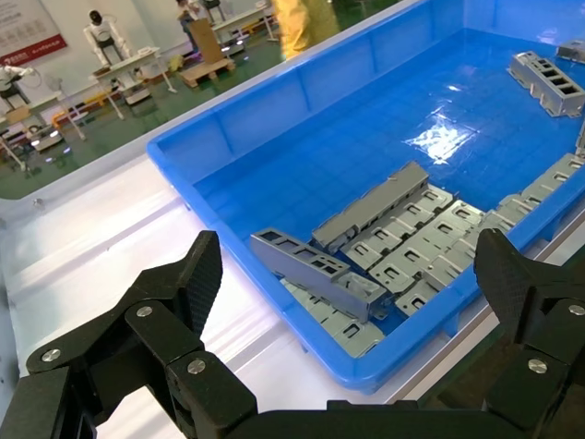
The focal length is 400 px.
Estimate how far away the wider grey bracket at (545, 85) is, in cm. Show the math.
Actual span ≈ 4.1 cm
Endpoints: (534, 97), (560, 71)
Span in pixels = √((560 - 534)² + (97 - 71)²) = 37 px
Distance from the camera = focal length × actual span / span in pixels = 400 × 4.1 / 37 = 44.3 cm
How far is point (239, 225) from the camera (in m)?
0.427
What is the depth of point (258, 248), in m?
0.364
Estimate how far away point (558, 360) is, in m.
0.084
